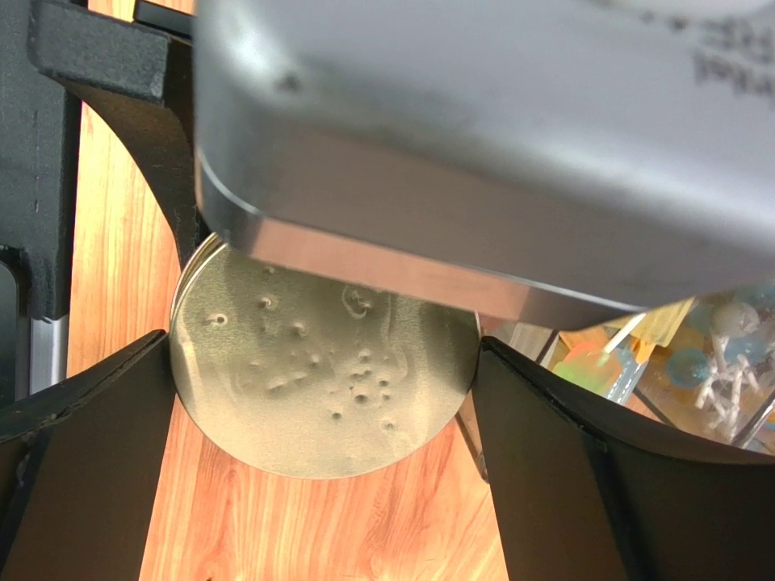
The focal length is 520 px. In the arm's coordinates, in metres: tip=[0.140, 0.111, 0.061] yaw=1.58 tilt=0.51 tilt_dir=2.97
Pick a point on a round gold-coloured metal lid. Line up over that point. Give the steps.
Round gold-coloured metal lid: at (324, 365)
Going straight down, the gripper lands at: (324, 348)
Gap right in the picture ≈ -0.002 m
Gap up in the picture ≈ 0.001 m
Picture right, in the arm's axes = (cos(yaw), sin(yaw)) = (cos(1.58), sin(1.58)) = (-0.009, 1.000)
Picture up, in the arm's axes = (-sin(yaw), cos(yaw)) = (-1.000, -0.009)
Move = gap right · picture right + gap up · picture up = -0.002 · (-0.009, 1.000) + 0.001 · (-1.000, -0.009) = (-0.001, -0.002) m
New position = tip + move = (0.140, 0.111) + (-0.001, -0.002) = (0.139, 0.109) m
Distance to move = √((-0.001)² + (-0.002)²) = 0.002 m
Already lined up (within 0.02 m)? 0.002 < 0.02, so yes
